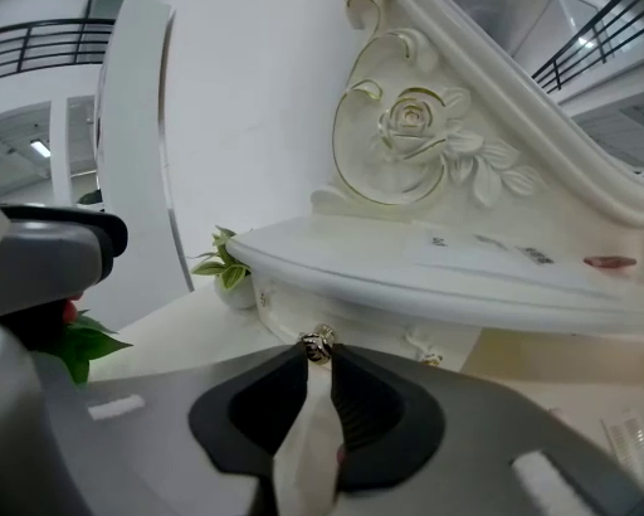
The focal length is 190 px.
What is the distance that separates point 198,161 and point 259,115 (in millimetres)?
316

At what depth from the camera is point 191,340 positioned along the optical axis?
16.1 centimetres

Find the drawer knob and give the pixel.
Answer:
(320, 344)

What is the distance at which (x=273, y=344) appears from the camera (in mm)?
164

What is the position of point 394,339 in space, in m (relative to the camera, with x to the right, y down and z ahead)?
(0.041, 0.046, 0.100)

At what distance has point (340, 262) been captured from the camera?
0.310 feet

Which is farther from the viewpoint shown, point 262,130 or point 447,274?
point 262,130

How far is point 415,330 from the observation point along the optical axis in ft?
0.304

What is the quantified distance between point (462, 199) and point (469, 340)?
12.5cm

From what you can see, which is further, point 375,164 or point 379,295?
point 375,164

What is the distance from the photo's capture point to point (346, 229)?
0.509 ft

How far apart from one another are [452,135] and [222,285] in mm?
237

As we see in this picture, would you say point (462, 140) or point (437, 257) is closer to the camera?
point (437, 257)

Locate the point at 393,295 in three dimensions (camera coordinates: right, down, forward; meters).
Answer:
(0.029, 0.015, 0.073)

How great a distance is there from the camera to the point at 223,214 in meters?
0.481

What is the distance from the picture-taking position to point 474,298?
0.204ft

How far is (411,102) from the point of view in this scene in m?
0.125

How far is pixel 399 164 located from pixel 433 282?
0.134 m
